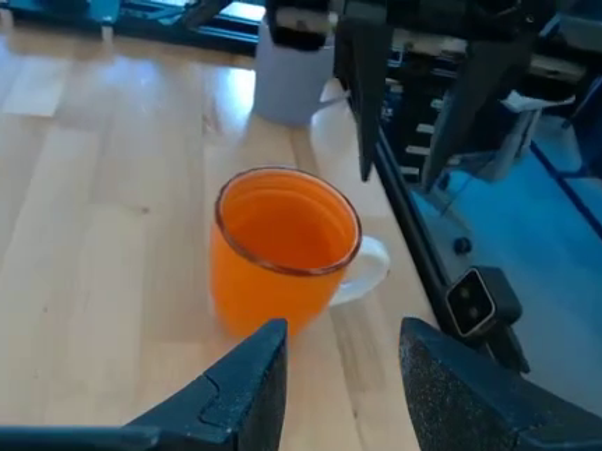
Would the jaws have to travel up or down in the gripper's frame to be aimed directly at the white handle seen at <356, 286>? down
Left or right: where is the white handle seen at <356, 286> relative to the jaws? right
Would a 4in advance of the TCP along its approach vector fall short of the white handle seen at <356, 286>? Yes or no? yes
